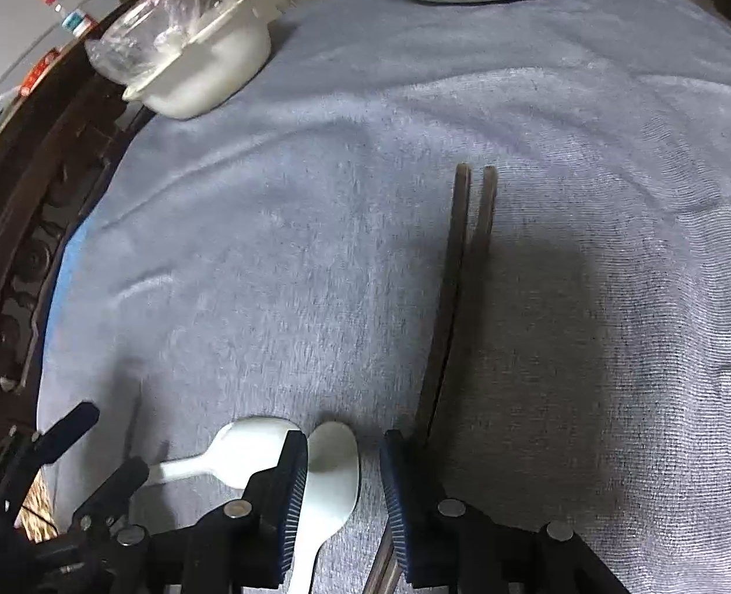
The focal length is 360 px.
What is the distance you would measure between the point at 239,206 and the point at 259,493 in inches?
7.02

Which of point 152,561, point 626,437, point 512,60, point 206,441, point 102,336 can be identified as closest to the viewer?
point 152,561

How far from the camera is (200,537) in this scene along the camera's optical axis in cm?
5.8

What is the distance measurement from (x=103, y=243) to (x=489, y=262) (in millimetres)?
373

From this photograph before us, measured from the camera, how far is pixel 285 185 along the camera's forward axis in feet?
0.655

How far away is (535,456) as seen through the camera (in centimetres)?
9.7

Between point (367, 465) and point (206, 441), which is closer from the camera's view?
point (367, 465)

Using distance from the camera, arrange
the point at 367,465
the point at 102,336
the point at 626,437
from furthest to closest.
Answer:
the point at 102,336 > the point at 367,465 > the point at 626,437

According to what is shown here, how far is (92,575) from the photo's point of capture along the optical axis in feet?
0.139

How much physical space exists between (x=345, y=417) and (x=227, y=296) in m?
0.097

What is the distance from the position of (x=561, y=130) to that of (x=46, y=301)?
54.8cm

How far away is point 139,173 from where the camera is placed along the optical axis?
0.338 meters

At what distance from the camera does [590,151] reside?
0.430 feet

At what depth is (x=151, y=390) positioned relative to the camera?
0.182 m

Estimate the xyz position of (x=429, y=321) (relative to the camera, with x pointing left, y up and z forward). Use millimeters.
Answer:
(-24, -9, 131)

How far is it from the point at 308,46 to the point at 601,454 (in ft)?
1.262

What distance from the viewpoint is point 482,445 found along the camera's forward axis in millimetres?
106

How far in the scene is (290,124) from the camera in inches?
9.04

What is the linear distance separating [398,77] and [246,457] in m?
0.237

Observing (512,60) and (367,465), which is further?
(512,60)

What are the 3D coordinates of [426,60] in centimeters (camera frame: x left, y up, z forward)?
(-4.3, 16.2, 20.4)

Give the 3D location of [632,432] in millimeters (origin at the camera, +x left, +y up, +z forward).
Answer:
(-88, -39, 86)

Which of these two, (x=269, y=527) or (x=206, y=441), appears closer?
(x=269, y=527)
